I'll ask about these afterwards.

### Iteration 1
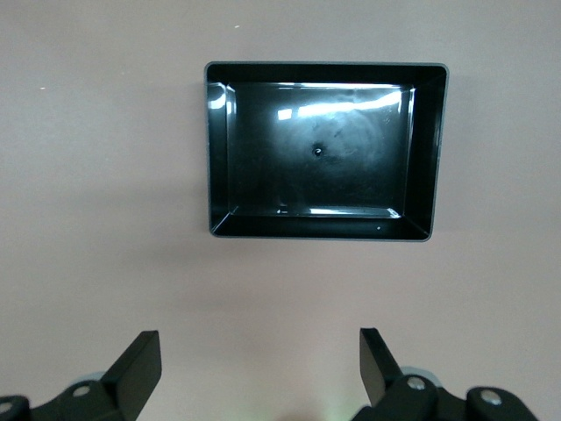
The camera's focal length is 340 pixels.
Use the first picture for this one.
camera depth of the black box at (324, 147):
558 millimetres
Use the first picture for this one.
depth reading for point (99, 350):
649 millimetres

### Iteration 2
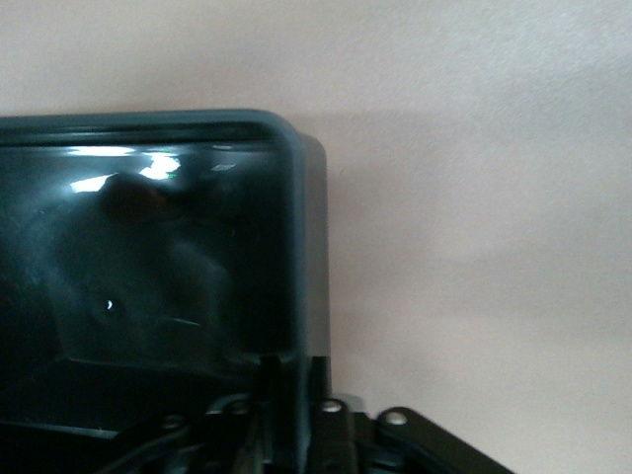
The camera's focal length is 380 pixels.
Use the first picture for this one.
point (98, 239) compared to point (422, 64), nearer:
point (422, 64)
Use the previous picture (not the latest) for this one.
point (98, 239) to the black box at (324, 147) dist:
428 millimetres
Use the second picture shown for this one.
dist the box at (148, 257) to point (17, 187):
88 millimetres
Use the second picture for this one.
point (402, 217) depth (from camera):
207 millimetres
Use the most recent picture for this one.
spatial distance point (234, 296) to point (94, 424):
124 millimetres
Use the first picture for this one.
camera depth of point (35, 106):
555 millimetres
